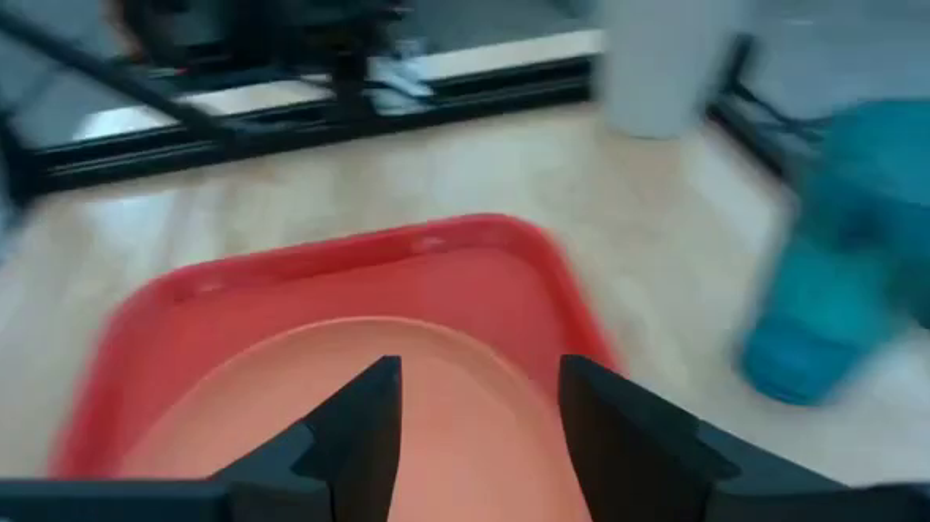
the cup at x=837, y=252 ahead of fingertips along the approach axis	0.13 metres.
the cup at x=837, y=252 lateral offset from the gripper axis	Right by 0.18 metres.
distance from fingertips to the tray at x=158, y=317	0.36 metres.
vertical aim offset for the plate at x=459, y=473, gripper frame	Down by 0.14 metres.
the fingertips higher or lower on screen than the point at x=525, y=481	Higher.
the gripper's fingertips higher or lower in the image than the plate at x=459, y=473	Higher.
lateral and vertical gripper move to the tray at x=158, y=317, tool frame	Left by 0.22 metres, down by 0.11 metres.
